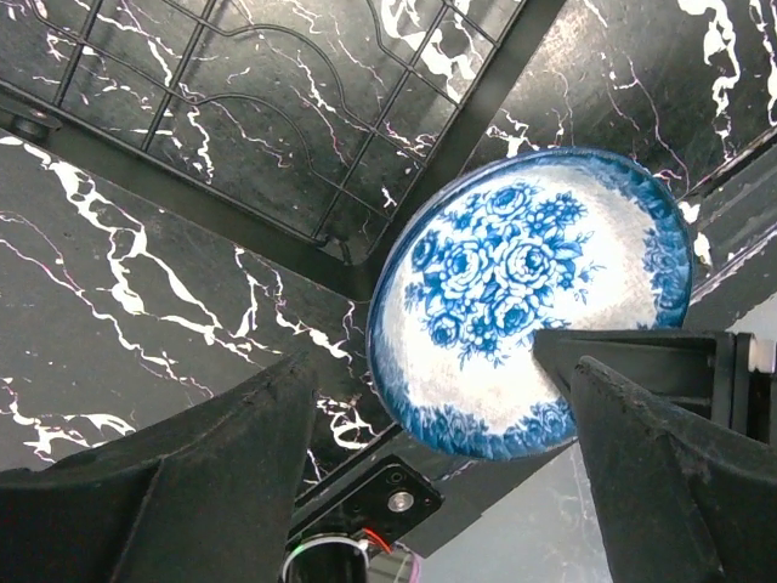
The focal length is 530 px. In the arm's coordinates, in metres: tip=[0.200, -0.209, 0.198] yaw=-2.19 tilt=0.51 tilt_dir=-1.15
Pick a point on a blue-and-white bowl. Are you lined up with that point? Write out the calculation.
Blue-and-white bowl: pixel (544, 245)
Spot straight below the gripper: (406, 288)
Gap right in the image ~ 0.057 m
Gap up in the image ~ 0.008 m
Image right, in the arm's axes = (cos(yaw), sin(yaw)) = (cos(-2.19), sin(-2.19)) = (-0.580, -0.814)
Image up, in the arm's axes = (-sin(yaw), cos(yaw)) = (0.814, -0.580)
Move = gap right * image right + gap up * image up = 0.057 * (-0.580, -0.814) + 0.008 * (0.814, -0.580) = (-0.027, -0.051) m
New position = tip + move = (0.200, -0.209) + (-0.027, -0.051) = (0.173, -0.260) m
Distance to move = sqrt((-0.027)**2 + (-0.051)**2) = 0.058 m
Lined up (within 0.02 m)? 0.058 >= 0.02, so no
